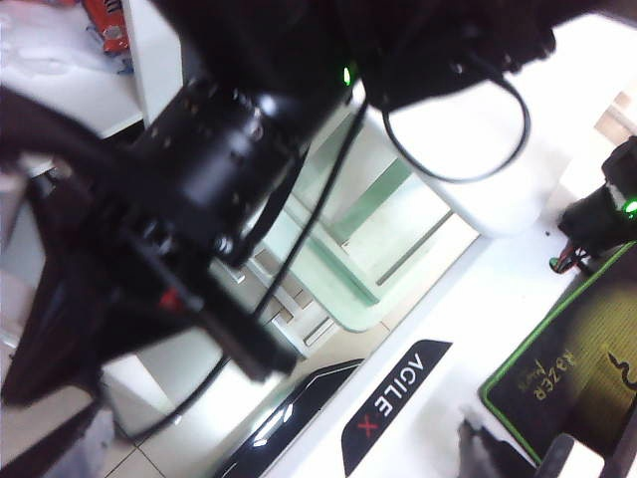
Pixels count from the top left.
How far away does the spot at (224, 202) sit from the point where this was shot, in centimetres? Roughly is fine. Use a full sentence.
As far as I can tell, the spot at (224, 202) is 18 cm from the camera.
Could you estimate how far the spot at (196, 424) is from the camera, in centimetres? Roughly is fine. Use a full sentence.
The distance from the camera to the spot at (196, 424) comes out to 103 cm.
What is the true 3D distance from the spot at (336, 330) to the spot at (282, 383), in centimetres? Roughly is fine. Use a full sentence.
As the crow flies, the spot at (336, 330) to the spot at (282, 383) is 19 cm.
